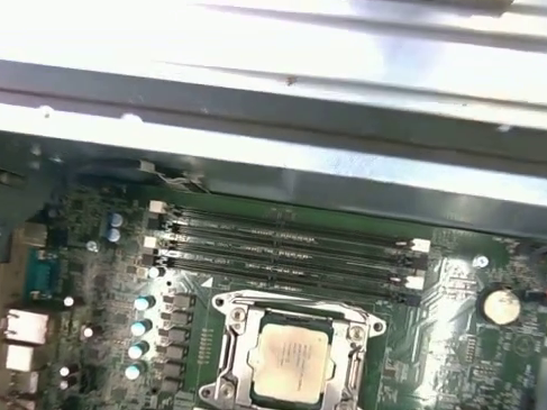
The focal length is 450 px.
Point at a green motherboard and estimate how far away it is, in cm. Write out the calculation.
Pixel: (234, 311)
Edges: (49, 354), (543, 337)
Size in pixels = √((543 − 49)² + (354 − 337)²) = 494 px
Actual size ≈ 29.7 cm
Depth = focal length × actual size ÷ size in pixels = 450 × 29.7 ÷ 494 = 27.1 cm
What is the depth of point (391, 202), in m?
0.22
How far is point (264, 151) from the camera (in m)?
0.12
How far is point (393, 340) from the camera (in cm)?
26.3
